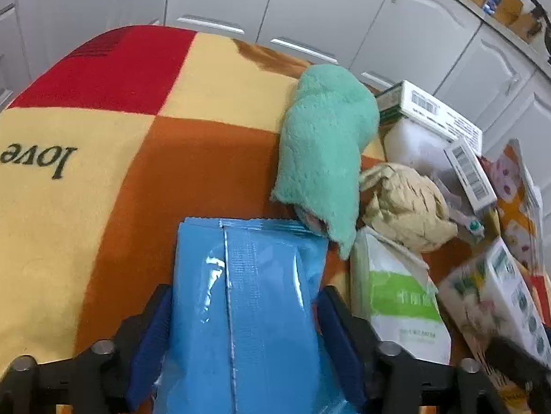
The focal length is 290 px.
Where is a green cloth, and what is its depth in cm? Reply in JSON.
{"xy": [330, 124], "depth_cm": 14.2}
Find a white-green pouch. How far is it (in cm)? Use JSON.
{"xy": [393, 291], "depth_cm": 12.2}
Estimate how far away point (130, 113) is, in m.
0.174
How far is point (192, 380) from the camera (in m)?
0.086
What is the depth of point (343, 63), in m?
1.180
